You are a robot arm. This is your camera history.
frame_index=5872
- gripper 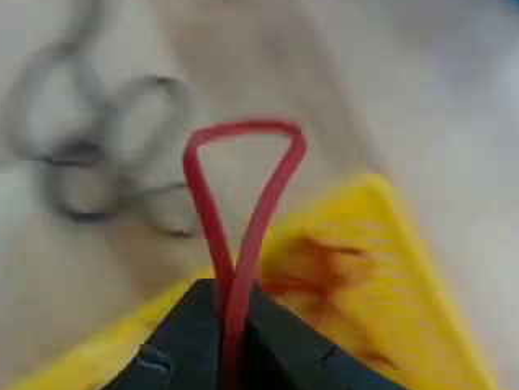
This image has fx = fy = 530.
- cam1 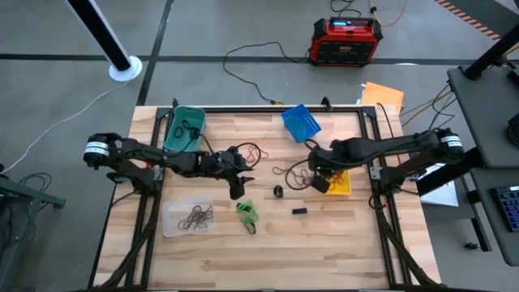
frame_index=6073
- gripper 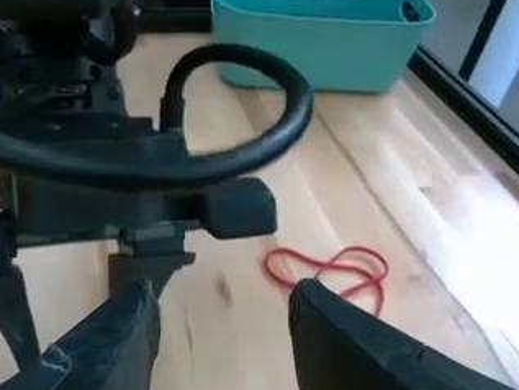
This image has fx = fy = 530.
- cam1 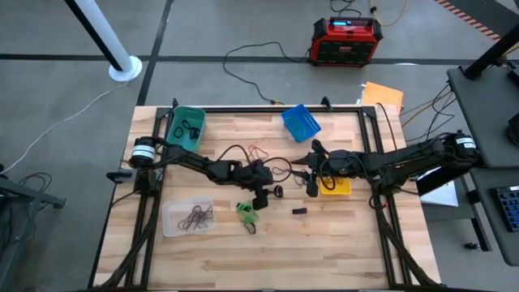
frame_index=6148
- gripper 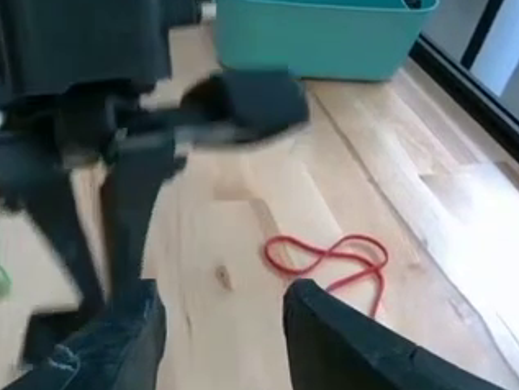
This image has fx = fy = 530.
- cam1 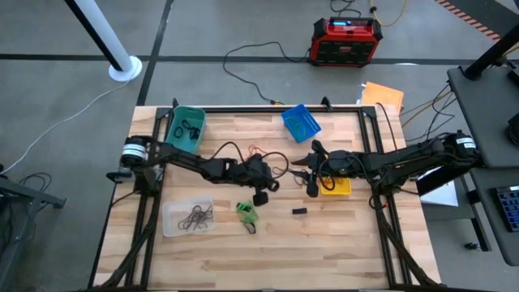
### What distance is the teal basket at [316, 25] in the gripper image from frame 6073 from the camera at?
around 48 cm

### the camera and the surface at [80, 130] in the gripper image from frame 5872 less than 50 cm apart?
yes

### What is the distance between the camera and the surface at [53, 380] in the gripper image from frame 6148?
around 6 cm

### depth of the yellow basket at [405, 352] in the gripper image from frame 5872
around 23 cm

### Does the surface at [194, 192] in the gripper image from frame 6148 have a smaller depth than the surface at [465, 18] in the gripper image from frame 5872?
no

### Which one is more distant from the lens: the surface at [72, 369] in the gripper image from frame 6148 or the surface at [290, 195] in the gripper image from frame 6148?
the surface at [290, 195] in the gripper image from frame 6148

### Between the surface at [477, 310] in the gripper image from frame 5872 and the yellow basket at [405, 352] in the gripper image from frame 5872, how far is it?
around 5 cm

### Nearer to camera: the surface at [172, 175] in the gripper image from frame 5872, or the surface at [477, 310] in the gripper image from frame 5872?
the surface at [172, 175] in the gripper image from frame 5872

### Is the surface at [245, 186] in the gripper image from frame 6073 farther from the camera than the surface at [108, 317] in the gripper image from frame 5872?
yes

